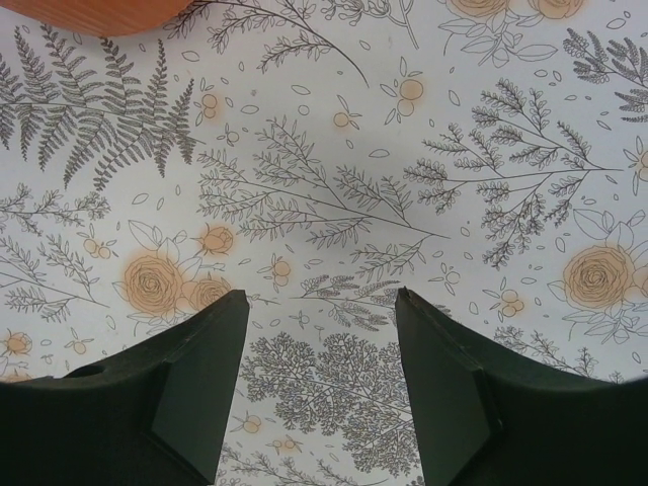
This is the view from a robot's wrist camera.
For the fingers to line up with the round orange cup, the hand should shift 11 cm to the left.
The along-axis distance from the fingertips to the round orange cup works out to 12 cm.
